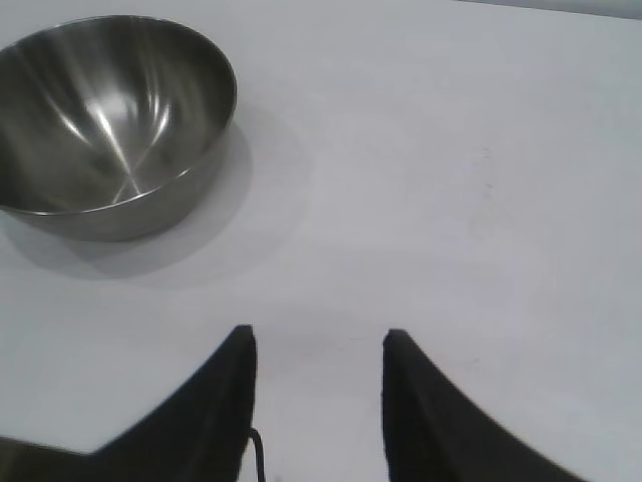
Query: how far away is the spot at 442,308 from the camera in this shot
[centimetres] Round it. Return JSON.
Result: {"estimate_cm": 29}
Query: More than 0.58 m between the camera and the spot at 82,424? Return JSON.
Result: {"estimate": false}
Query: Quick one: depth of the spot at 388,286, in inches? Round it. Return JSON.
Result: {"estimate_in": 12}
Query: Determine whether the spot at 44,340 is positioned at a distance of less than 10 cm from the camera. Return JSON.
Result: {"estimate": false}
